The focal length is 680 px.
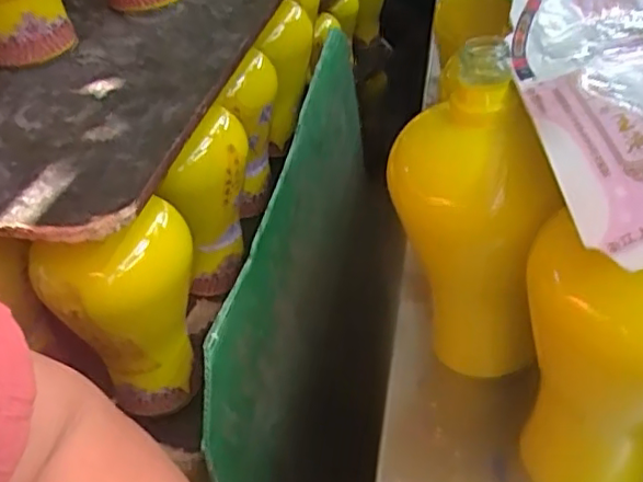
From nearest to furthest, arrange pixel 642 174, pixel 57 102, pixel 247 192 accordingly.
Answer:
pixel 642 174 < pixel 57 102 < pixel 247 192

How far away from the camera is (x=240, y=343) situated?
515 mm

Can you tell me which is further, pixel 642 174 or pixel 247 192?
pixel 247 192

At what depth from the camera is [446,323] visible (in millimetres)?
441

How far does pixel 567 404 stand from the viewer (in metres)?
0.341

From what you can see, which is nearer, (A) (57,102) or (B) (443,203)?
(B) (443,203)

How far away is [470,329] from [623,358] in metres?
0.140

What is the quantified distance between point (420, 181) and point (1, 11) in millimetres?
324

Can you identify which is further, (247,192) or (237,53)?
(247,192)

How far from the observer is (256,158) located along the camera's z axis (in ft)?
2.239

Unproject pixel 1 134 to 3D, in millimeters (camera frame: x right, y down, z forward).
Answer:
(-207, -69, 439)

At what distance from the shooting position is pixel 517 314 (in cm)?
41.3

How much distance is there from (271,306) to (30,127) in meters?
0.238

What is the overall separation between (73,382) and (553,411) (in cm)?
24.3

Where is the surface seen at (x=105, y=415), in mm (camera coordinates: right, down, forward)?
(-104, 85, 328)

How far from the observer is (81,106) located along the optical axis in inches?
18.20

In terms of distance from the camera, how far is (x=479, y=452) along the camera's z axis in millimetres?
412

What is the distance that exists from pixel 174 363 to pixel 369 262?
404 millimetres

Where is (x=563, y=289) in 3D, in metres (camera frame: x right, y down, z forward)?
(0.112, 0.023, 0.314)

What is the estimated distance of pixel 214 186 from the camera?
556 mm

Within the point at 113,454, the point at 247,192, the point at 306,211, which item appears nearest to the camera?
the point at 113,454

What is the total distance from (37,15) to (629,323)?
1.445ft

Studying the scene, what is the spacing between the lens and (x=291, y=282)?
0.628 meters
